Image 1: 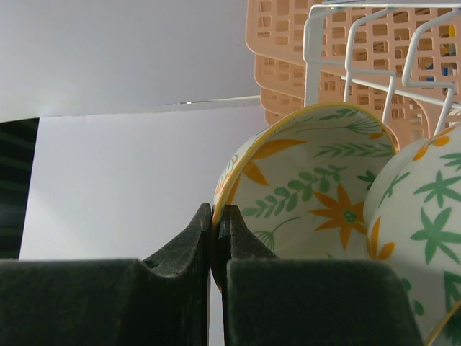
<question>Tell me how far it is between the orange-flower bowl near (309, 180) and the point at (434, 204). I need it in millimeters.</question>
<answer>91 millimetres</answer>
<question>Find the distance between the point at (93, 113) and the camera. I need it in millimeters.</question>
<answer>764 millimetres</answer>
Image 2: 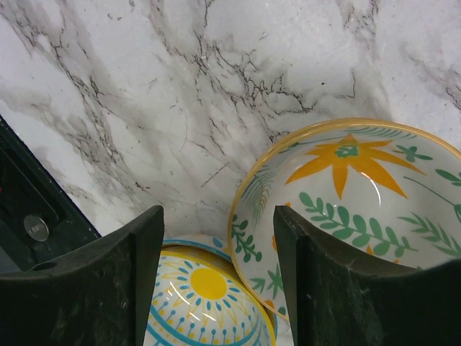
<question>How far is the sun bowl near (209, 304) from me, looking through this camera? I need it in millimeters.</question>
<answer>237 millimetres</answer>
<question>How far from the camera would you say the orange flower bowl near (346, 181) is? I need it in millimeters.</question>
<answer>174 millimetres</answer>
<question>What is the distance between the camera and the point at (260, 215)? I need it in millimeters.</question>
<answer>170 millimetres</answer>
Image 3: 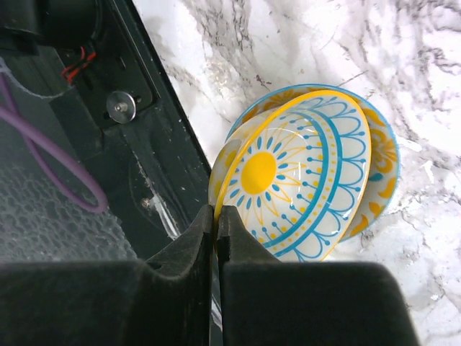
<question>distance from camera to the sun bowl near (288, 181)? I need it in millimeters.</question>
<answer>197 millimetres</answer>
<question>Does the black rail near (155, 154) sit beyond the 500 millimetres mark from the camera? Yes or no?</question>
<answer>No</answer>
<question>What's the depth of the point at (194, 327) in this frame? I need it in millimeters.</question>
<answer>63 millimetres</answer>
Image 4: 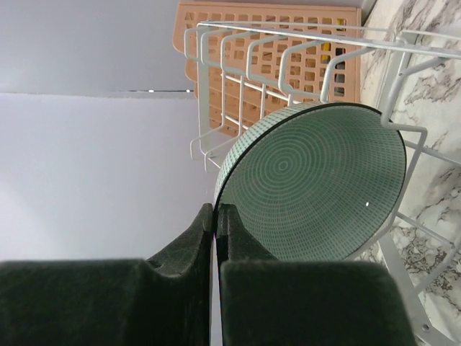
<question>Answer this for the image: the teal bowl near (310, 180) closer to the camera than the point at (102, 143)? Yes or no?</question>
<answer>Yes</answer>
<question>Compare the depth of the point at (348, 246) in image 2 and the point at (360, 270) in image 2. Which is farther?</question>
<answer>The point at (348, 246) in image 2</answer>
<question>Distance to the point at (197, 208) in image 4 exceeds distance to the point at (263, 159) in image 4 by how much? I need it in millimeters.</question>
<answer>533 millimetres</answer>
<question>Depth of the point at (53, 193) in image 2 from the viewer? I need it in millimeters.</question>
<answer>271 millimetres</answer>
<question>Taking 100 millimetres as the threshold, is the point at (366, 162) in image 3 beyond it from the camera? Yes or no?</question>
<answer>Yes</answer>
